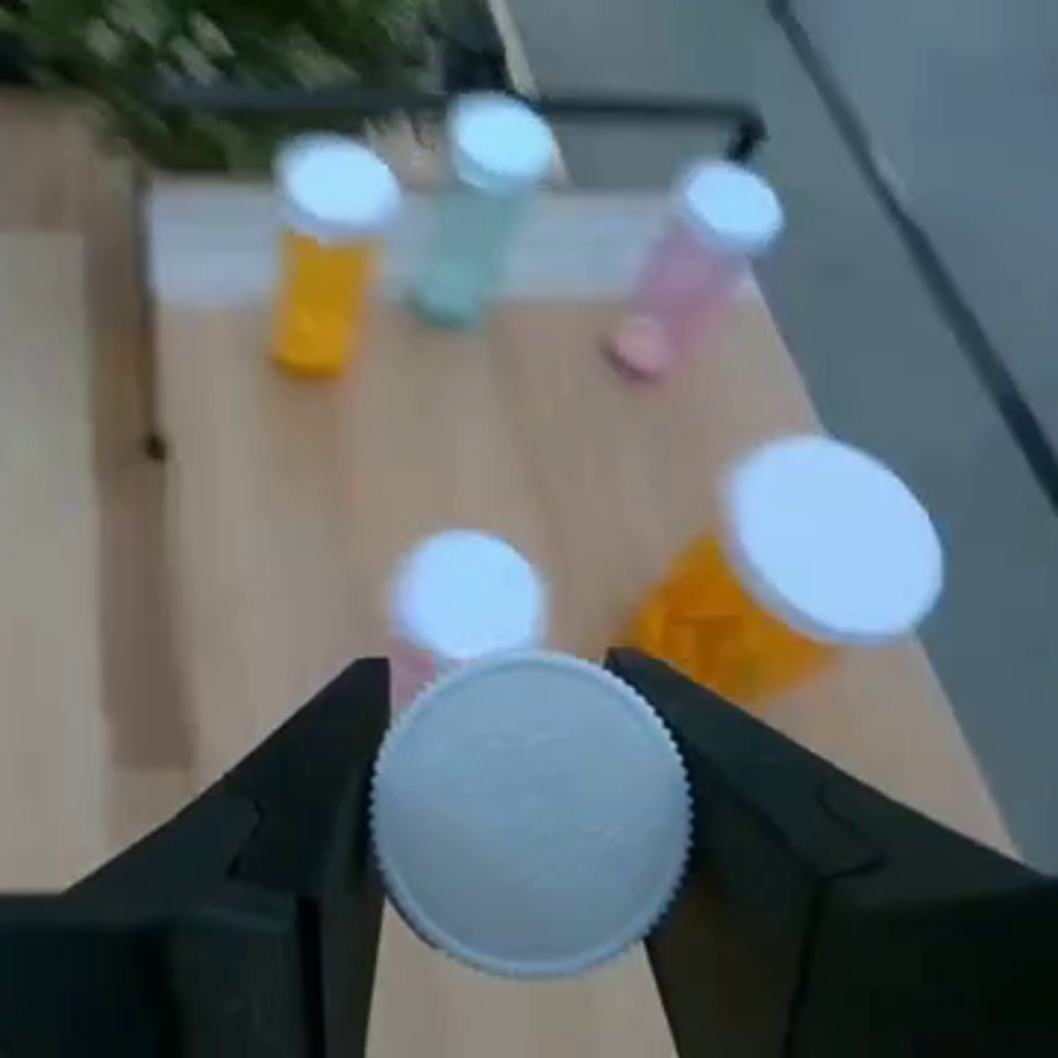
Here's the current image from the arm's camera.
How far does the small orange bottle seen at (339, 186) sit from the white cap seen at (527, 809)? about 17.3 cm
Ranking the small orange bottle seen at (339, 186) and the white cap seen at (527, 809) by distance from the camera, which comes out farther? the small orange bottle
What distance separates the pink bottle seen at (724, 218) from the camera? about 24.3 cm
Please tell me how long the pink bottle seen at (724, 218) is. about 6.4 cm
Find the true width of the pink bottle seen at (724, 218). about 2.6 cm
